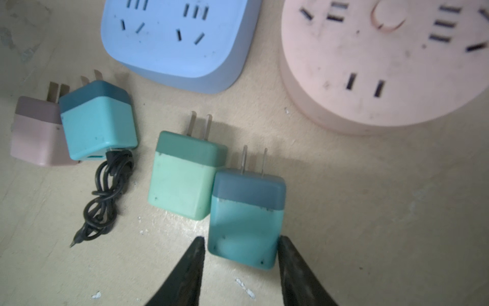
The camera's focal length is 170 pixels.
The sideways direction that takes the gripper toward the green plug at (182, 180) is left.
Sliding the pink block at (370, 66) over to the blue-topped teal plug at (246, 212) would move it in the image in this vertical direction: down.
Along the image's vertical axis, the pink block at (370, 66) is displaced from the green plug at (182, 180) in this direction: up.
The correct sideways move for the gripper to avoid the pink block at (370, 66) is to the left.
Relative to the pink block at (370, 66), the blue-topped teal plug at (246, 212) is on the left in the image.
